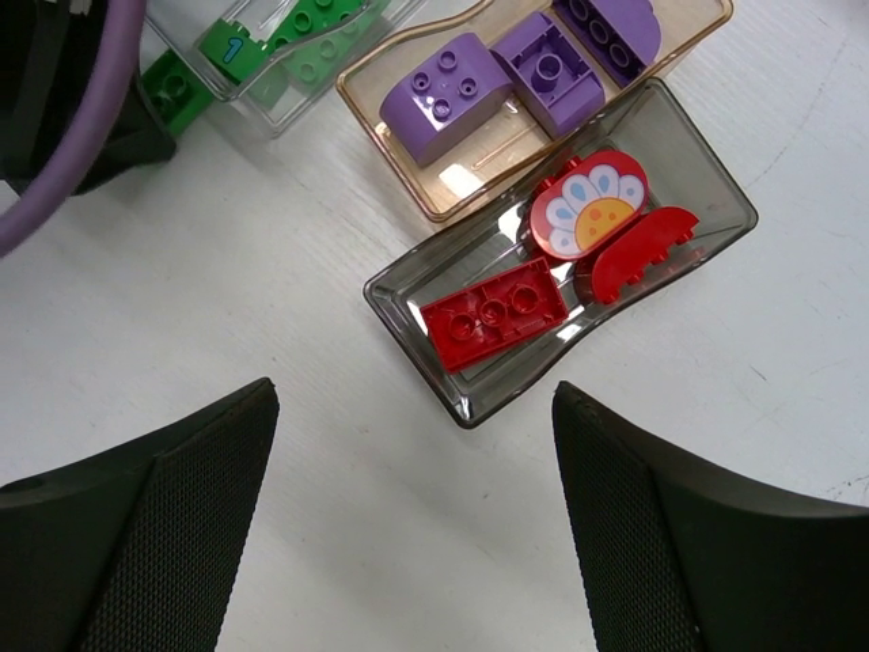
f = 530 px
Suppose a bug flipped the camera feed horizontally. Would the flat red brick near <492, 317> then show up to the right or left of the red arch near <638, 250>?
1) right
2) left
Answer: 1
Between the flat red brick near <492, 317> and the red arch near <638, 250>, which has the smaller pixel column number, counting from the image's left edge: the flat red brick near <492, 317> or the red arch near <638, 250>?
1) the flat red brick
2) the red arch
Answer: 1
